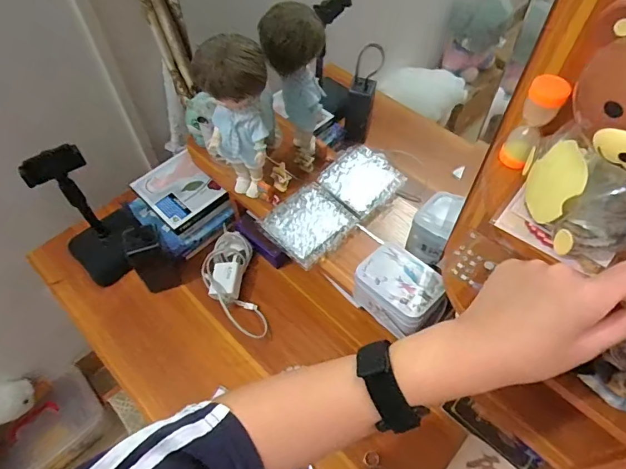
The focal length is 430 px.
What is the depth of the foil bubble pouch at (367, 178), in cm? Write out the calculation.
Opposite edges: (338, 154), (388, 201)
Actual size ≈ 11.2 cm
Size in the image = √((388 - 338)² + (201 - 154)²) = 69 px
Distance = focal length × actual size / size in the image = 430 × 11.2 / 69 = 69.8 cm
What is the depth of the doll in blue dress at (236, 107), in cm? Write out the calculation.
Opposite edges: (233, 33), (236, 192)
Actual size ≈ 22.8 cm
Size in the image = √((236 - 233)² + (192 - 33)²) = 159 px
Distance = focal length × actual size / size in the image = 430 × 22.8 / 159 = 61.7 cm
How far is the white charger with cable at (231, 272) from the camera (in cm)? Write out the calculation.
Opposite edges: (223, 224), (246, 335)
Actual size ≈ 19.2 cm
Size in the image = √((246 - 223)² + (335 - 224)²) = 113 px
Distance = focal length × actual size / size in the image = 430 × 19.2 / 113 = 73.1 cm
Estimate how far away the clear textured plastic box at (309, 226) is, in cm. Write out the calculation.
Opposite edges: (335, 198), (285, 253)
Actual size ≈ 11.3 cm
Size in the image = √((335 - 285)² + (253 - 198)²) = 74 px
Distance = focal length × actual size / size in the image = 430 × 11.3 / 74 = 65.7 cm
